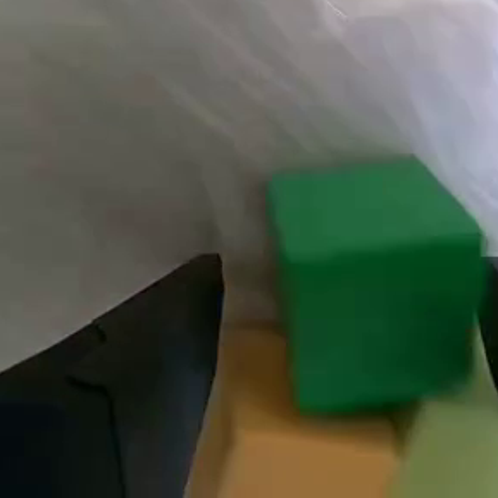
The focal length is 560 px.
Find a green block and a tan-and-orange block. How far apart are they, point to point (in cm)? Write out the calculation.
Green block: at (378, 233), depth ≈ 8.4 cm
Tan-and-orange block: at (274, 454), depth ≈ 9.1 cm
Offset in the image plane ≈ 4.0 cm
Depth offset = 9.1 − 8.4 = 0.7 cm
Total distance = √(offset in the image plane² + depth offset²) = √(4.0² + 0.7²) = 4.1 cm
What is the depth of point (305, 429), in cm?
9.2
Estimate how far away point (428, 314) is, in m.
0.085
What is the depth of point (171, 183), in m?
0.107
